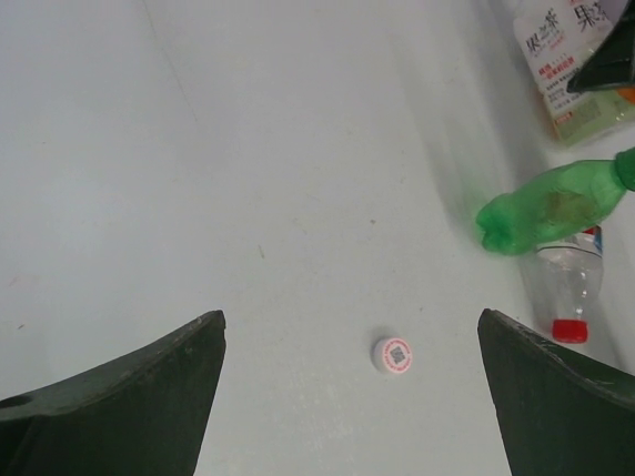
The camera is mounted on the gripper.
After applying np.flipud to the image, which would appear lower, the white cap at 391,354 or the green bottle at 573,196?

The green bottle.

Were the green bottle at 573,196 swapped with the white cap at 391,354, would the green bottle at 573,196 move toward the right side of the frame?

No.

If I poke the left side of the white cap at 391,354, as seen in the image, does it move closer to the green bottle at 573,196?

Yes.

